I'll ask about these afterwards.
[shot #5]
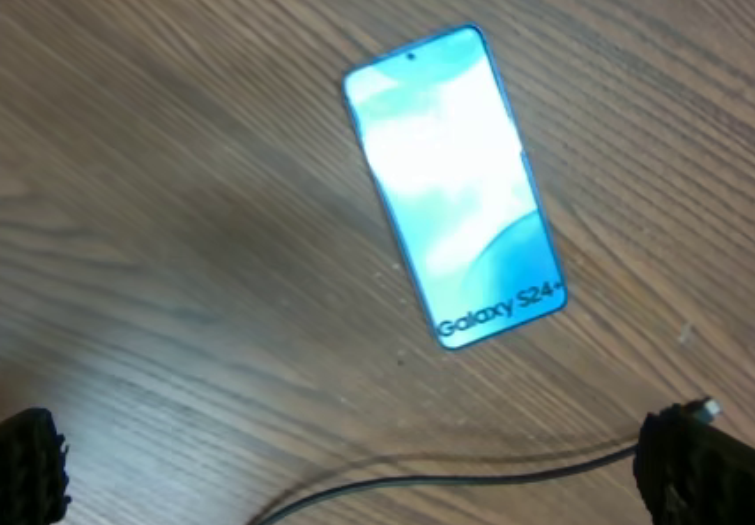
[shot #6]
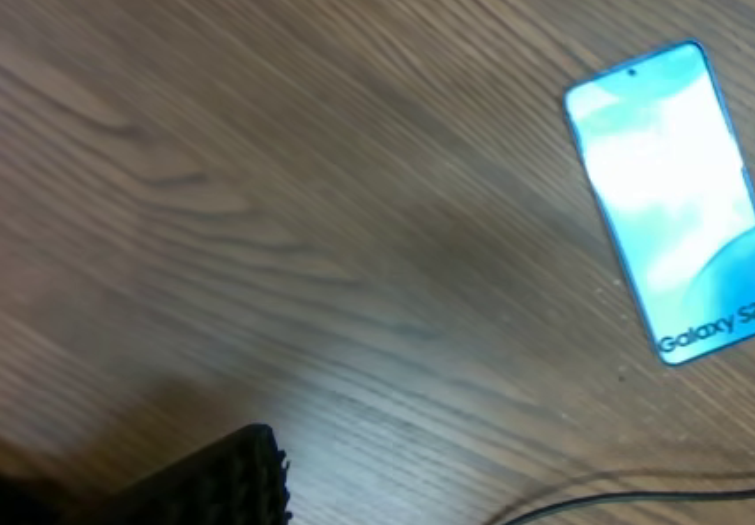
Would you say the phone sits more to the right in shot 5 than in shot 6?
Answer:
no
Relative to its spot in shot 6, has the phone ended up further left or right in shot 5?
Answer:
left
